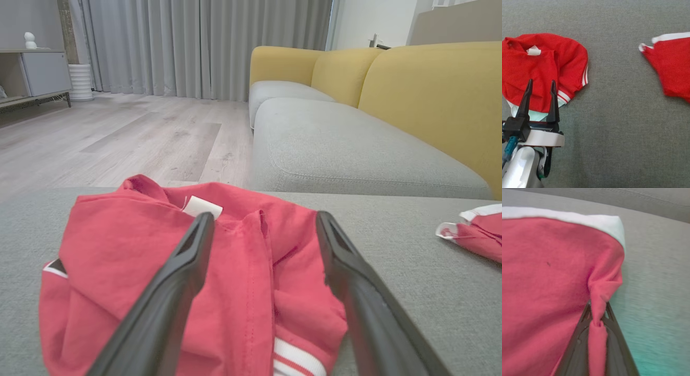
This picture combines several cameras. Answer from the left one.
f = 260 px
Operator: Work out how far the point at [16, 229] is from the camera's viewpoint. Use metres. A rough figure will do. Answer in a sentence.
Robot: It's roughly 0.3 m from the lens.
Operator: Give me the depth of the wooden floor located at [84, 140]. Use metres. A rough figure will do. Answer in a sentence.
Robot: I'd say 1.6 m.
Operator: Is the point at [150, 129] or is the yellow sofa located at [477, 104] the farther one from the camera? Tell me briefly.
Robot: The point at [150, 129], I'd say.
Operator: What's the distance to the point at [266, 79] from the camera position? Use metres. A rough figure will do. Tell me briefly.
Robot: Maybe 2.6 m.
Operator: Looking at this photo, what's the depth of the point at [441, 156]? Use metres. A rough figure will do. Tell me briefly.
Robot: Close to 0.7 m.
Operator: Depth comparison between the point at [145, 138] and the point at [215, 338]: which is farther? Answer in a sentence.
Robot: That would be the point at [145, 138].
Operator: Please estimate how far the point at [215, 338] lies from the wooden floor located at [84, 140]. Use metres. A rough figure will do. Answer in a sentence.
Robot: It's about 1.9 m.
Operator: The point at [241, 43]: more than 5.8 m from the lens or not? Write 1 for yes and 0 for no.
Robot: 0
